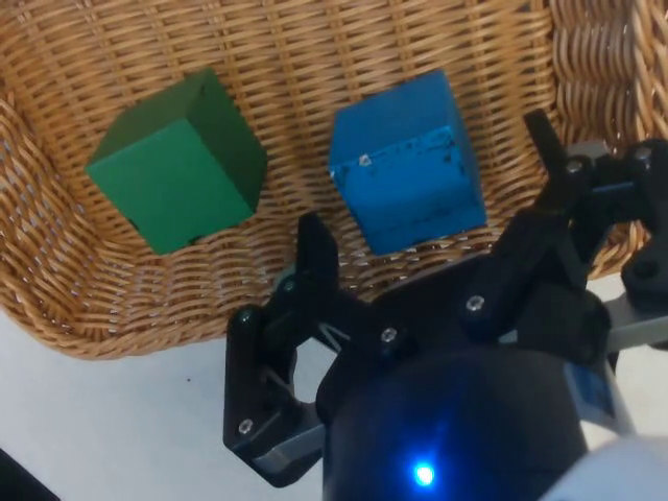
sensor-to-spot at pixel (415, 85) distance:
11 inches
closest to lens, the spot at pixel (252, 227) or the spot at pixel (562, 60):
the spot at pixel (562, 60)
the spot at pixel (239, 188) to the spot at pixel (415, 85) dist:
3 inches
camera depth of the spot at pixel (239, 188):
10 inches
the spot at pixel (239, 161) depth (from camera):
11 inches
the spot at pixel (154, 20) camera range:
11 inches
